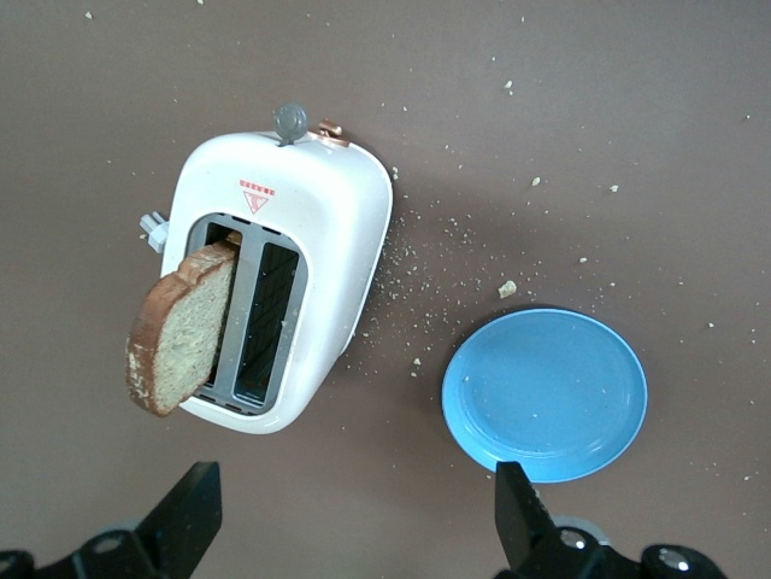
Is the claim 'the blue plate located at <545, 391> is not on the right side of the photo' correct?
Answer: no
Suppose the arm on whichever side of the frame is closer handles the blue plate located at <545, 391>. Is that the left-side arm?
Answer: no
